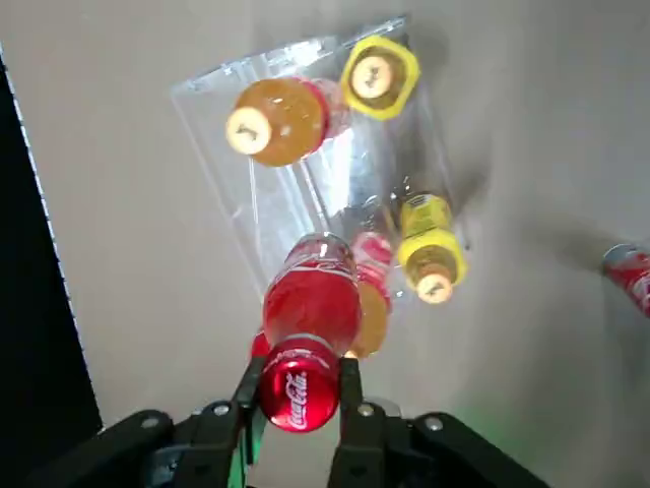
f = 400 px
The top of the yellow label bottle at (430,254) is 221 millimeters above the table.
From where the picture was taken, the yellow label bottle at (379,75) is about 288 millimeters away.
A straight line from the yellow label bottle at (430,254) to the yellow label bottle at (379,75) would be 166 millimeters long.
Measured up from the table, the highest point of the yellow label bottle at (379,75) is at 222 millimeters.
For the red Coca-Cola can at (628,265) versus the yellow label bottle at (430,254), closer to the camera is the yellow label bottle.
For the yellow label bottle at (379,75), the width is 59 millimeters.
